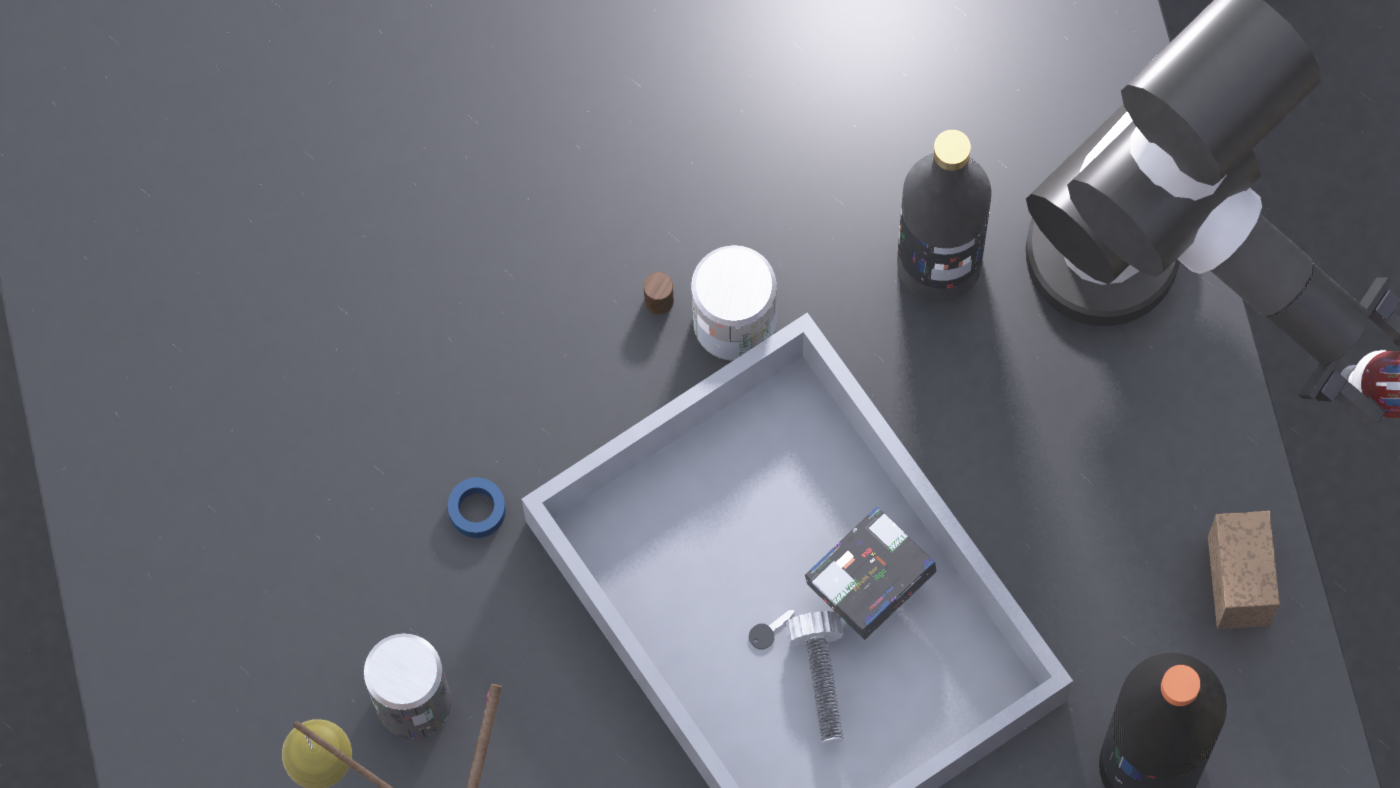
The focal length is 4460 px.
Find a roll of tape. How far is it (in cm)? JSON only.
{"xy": [484, 525], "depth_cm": 391.2}
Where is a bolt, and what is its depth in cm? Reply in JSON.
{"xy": [816, 642], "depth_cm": 386.0}
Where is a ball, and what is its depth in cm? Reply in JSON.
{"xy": [318, 758], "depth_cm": 358.8}
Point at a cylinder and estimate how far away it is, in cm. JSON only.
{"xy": [658, 293], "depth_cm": 394.6}
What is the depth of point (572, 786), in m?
3.86
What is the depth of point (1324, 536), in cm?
485.3
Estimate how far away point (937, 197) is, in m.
3.77
